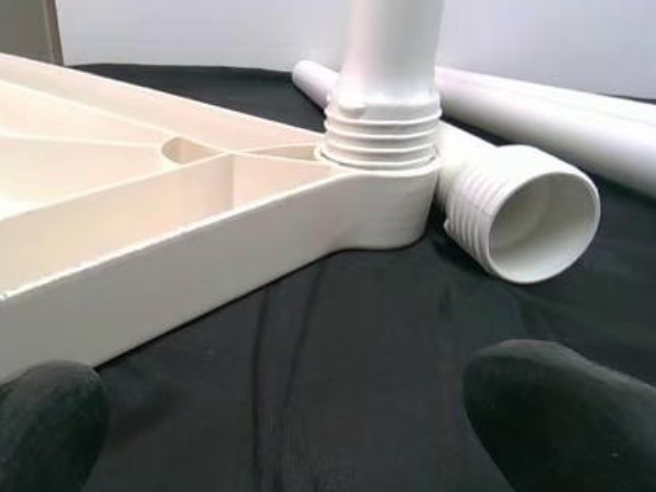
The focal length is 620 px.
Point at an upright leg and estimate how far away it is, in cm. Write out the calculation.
Position in the image: (392, 30)
Opposite edges: (345, 54), (434, 62)
Span in pixels = sqrt((434 - 345)**2 + (62 - 54)**2) = 89 px
Physical span ~ 3.3 cm
Distance = focal length * physical span / span in pixels = 620 * 3.3 / 89 = 23.0 cm
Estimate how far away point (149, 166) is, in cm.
27.0
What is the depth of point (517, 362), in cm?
9.0
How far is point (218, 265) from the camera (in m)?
0.198
